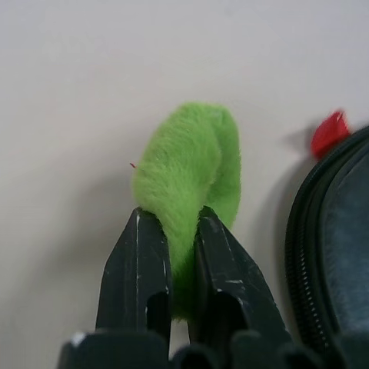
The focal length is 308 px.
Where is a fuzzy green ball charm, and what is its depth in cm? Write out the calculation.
Position in the image: (194, 169)
Endpoints: (186, 103), (186, 319)
Apparent size = 319 - 103 = 216 px
Physical size ≈ 6.1 cm
Depth = focal length × physical size / apparent size = 308 × 6.1 / 216 = 8.7 cm
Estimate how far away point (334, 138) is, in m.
0.152
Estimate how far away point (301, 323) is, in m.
0.113
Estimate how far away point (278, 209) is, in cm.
14.0
